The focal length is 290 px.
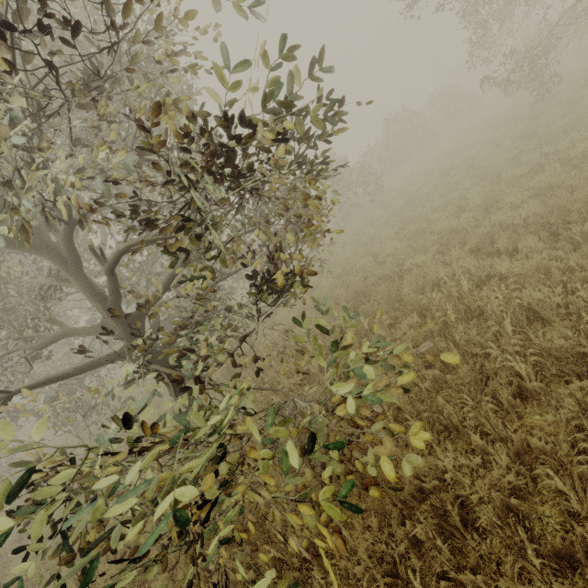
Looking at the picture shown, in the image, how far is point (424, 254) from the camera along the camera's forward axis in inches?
302

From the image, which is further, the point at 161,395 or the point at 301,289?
the point at 161,395

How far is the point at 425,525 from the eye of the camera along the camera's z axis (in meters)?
2.86

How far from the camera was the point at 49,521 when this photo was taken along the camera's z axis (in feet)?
9.14

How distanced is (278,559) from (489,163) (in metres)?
12.2

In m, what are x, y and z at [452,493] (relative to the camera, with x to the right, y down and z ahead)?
(1.58, 2.00, 2.94)

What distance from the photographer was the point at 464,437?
11.7 ft

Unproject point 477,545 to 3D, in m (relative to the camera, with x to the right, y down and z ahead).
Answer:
(1.68, 2.30, 2.69)

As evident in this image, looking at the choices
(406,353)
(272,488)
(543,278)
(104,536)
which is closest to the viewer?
(104,536)

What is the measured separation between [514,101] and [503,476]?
18.1 meters

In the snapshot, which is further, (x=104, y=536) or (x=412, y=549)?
(x=412, y=549)

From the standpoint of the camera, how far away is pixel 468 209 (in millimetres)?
8125

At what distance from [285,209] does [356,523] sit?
320cm

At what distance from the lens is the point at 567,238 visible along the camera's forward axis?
4.96m

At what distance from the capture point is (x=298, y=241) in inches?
148

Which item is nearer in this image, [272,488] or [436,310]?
[272,488]

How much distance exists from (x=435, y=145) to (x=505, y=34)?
324 inches

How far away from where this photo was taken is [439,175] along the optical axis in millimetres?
12133

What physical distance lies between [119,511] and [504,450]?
3099 millimetres

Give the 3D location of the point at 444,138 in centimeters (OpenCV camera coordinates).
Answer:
(960, -996, 1880)

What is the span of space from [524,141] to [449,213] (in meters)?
4.15

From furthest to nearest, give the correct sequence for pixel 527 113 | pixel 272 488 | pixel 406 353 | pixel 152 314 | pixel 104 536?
pixel 527 113 → pixel 152 314 → pixel 272 488 → pixel 406 353 → pixel 104 536

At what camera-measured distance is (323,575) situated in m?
3.09
